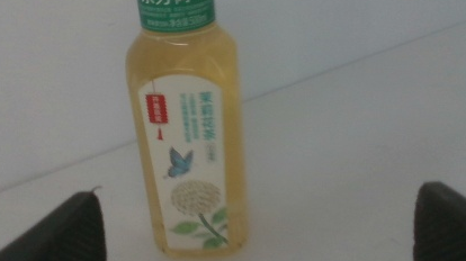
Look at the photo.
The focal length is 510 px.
Moving straight along its axis, the tool tip reaches the level of the tea bottle @ (186, 90) after 14.3 cm.
The side of the gripper that the tea bottle @ (186, 90) is on is the left.
